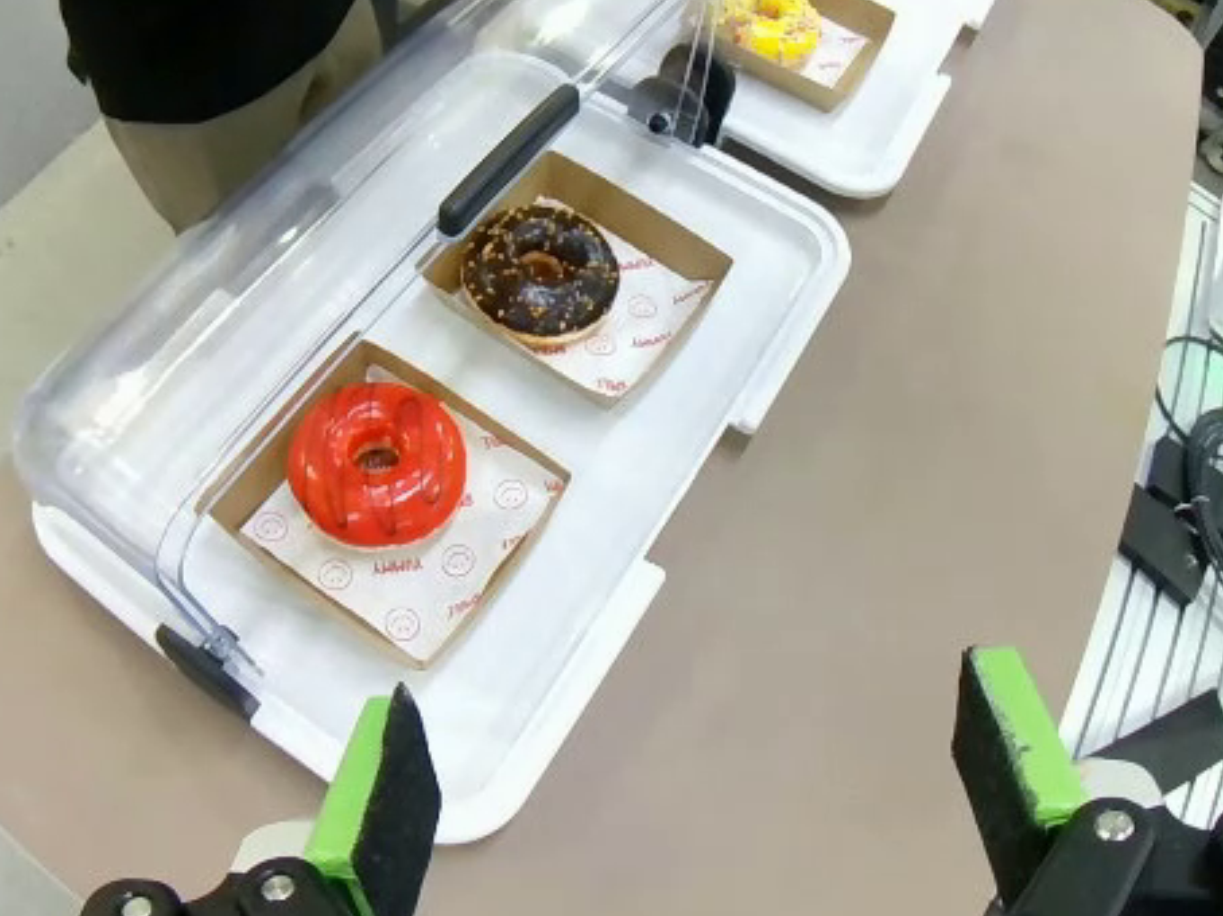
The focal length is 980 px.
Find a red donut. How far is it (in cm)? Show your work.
Position in the image: (375, 453)
Edges: (289, 464), (464, 464)
Span in the image = 464 - 289 = 175 px
True span ≈ 9.0 cm
Distance = focal length * true span / span in the image = 980 * 9.0 / 175 = 50.4 cm
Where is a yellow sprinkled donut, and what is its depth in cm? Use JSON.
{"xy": [771, 17], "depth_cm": 71.7}
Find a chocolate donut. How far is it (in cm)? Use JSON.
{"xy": [537, 265], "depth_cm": 56.8}
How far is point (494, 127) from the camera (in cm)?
42.0
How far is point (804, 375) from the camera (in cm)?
59.2
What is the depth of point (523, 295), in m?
0.556
